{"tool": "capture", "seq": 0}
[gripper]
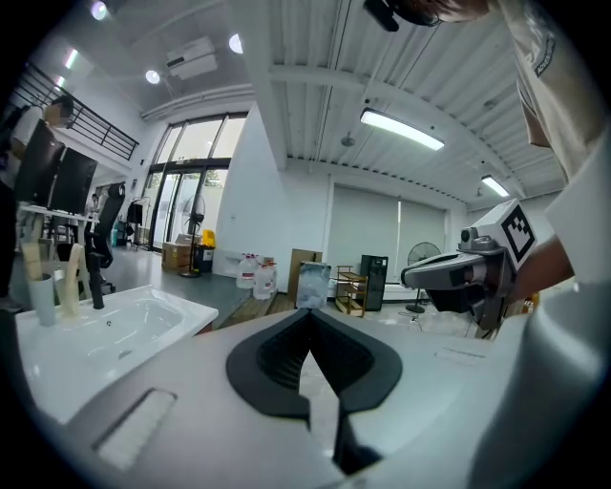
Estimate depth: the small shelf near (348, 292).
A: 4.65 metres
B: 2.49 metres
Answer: B
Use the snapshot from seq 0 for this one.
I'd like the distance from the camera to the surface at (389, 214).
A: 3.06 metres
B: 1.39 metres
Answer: A
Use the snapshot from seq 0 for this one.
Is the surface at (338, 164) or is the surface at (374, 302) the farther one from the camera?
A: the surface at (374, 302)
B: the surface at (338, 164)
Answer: B
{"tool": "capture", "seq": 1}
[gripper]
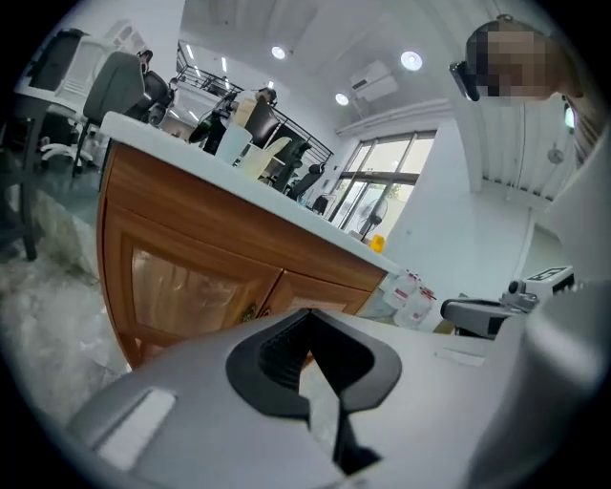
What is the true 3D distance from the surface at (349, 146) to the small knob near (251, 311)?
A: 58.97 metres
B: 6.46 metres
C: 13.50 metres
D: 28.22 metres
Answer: B
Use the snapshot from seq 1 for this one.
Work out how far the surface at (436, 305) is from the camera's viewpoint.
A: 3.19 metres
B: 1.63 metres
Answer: B
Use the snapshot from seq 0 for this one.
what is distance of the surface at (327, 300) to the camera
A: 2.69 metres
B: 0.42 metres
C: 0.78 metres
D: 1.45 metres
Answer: A
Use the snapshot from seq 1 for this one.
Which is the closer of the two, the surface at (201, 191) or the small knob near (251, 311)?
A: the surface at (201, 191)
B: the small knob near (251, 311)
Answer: A
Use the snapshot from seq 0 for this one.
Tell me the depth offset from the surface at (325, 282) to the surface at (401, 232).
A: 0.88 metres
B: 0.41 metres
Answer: A
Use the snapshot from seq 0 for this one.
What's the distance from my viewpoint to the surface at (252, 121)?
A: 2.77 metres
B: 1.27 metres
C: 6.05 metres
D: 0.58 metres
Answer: A
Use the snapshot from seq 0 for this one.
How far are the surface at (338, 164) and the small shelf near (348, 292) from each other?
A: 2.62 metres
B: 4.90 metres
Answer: A
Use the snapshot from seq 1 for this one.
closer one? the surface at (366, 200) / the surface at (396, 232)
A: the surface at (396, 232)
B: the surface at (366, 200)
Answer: A
